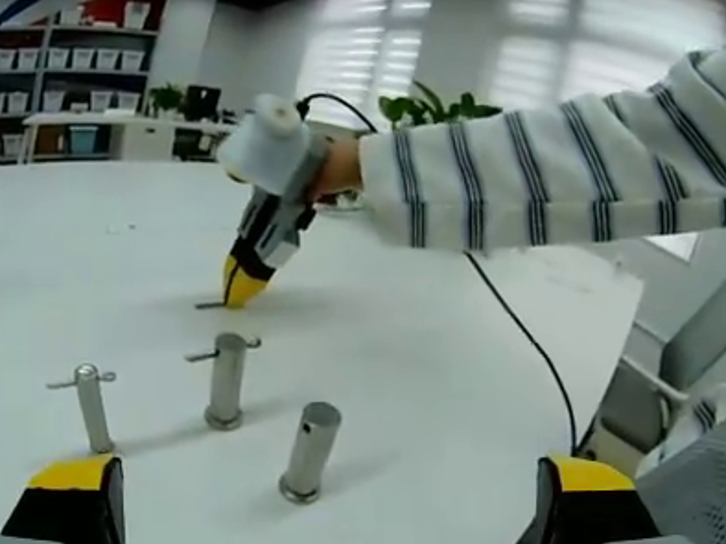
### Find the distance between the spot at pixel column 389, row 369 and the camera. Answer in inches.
About 14.0 inches

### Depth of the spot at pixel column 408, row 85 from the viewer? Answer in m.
About 3.038 metres

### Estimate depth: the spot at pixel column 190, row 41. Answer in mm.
About 4272 millimetres

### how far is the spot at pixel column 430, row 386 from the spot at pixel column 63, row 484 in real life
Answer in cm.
About 31.9 centimetres

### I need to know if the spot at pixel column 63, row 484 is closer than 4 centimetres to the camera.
No

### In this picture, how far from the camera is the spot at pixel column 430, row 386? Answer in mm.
About 348 millimetres

